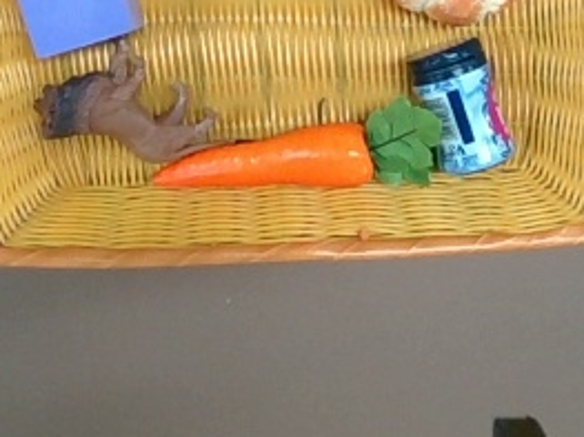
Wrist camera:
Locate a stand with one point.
Not visible.
Need depth of the yellow basket at column 265, row 227 from the camera. Give it in millimetres. No need to be exact. Spell it out.
Five hundred thirty-seven millimetres.
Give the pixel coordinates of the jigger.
Not in frame.
